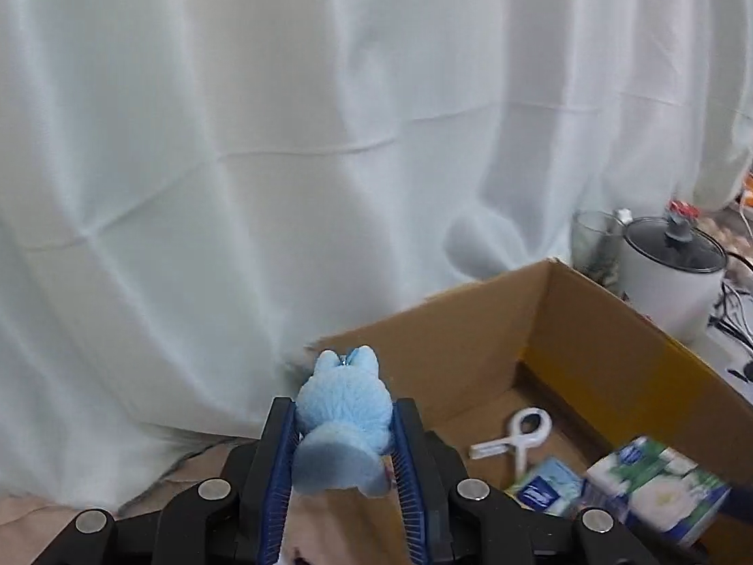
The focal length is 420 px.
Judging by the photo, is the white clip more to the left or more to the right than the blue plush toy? Right.
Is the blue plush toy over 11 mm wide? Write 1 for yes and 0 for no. 1
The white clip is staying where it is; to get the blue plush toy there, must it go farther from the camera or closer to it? Farther.
